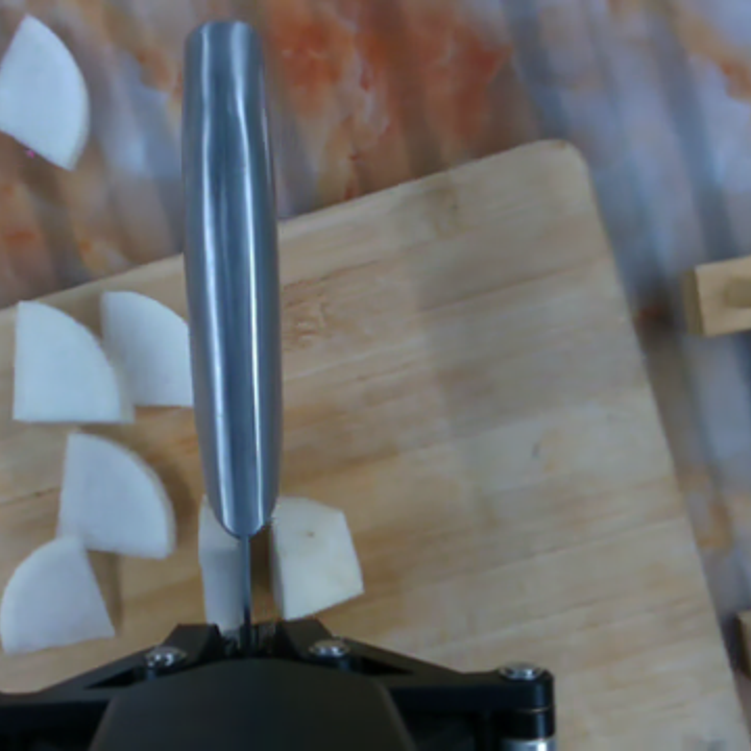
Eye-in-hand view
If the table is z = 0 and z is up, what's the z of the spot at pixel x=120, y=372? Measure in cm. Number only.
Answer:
2.4
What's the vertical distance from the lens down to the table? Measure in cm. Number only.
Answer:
30.8
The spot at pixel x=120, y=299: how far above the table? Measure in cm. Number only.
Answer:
2.0
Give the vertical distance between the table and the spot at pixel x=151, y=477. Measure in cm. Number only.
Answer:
2.2
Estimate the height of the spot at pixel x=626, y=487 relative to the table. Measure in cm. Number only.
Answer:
1.7
